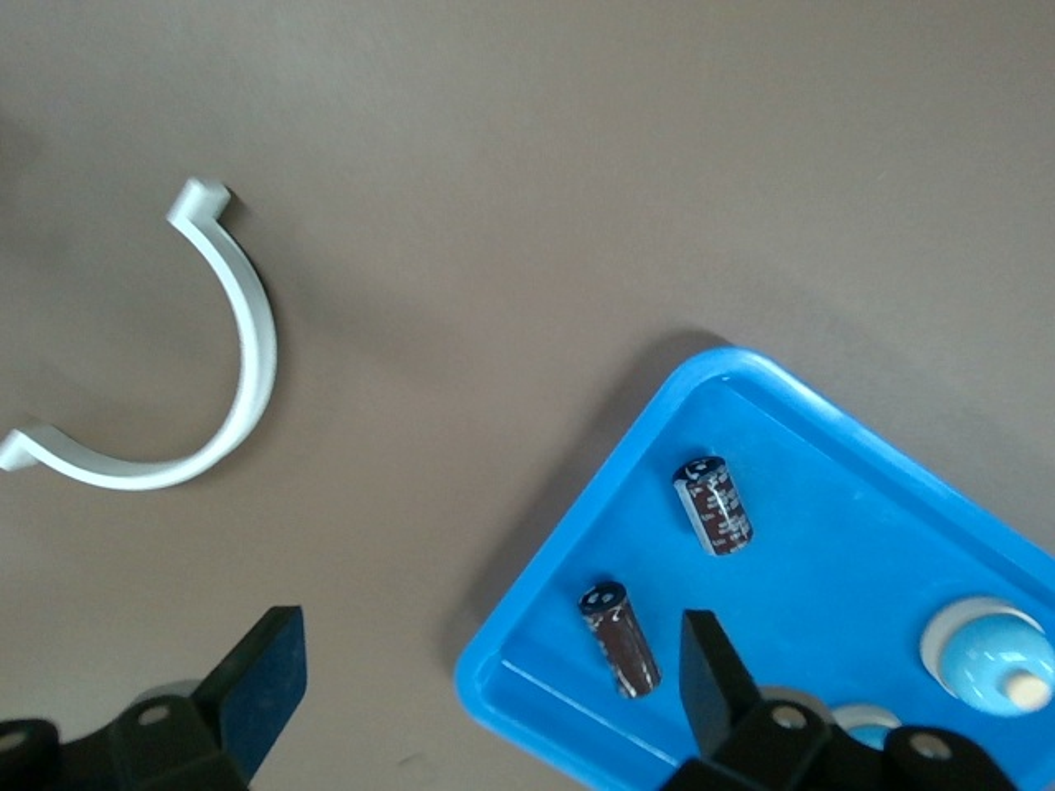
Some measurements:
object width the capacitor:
2.5cm
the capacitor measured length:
6.8cm
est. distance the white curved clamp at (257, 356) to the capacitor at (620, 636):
24.8cm
